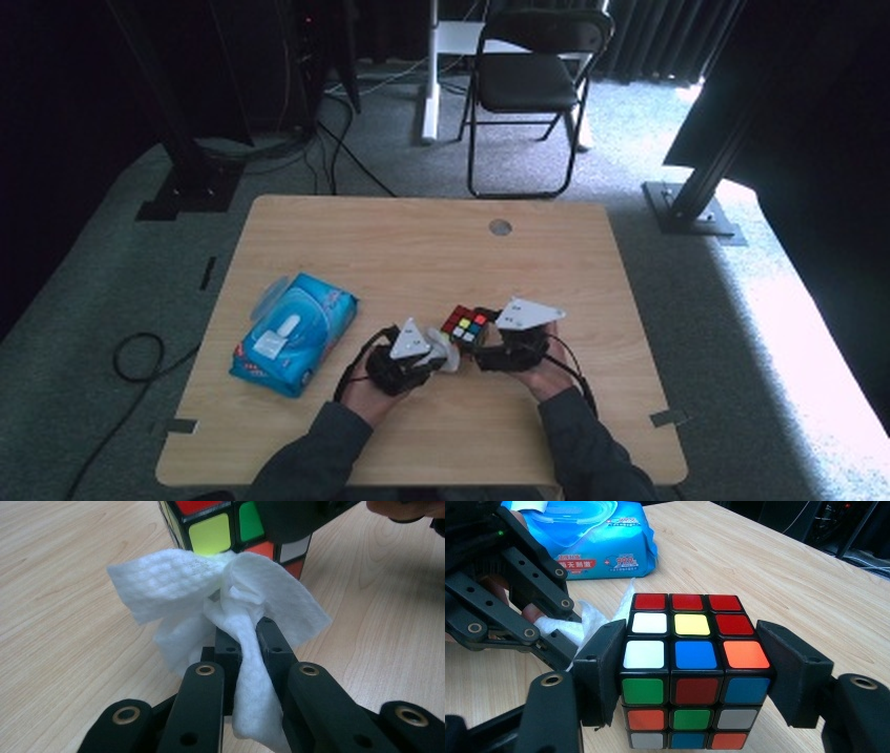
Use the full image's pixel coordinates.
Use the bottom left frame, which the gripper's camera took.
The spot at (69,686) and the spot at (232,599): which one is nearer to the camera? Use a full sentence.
When the spot at (69,686) and the spot at (232,599) are compared by distance to the camera, the closer is the spot at (232,599).

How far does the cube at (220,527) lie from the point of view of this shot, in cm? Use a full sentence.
Looking through the camera, the cube at (220,527) is about 7.8 cm away.

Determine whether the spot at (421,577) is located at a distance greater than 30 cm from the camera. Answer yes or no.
no

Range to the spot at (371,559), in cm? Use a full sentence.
The spot at (371,559) sits 22.5 cm from the camera.

